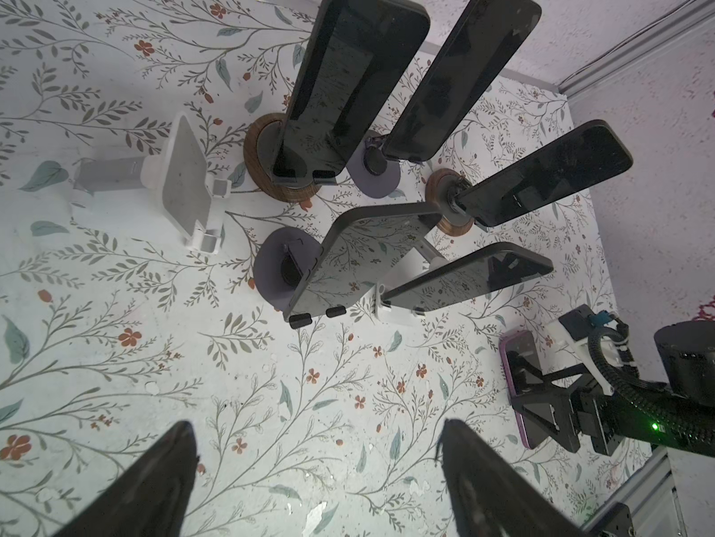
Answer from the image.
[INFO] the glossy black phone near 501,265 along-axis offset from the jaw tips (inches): 6.0
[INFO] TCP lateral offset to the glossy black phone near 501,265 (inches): right by 5.8
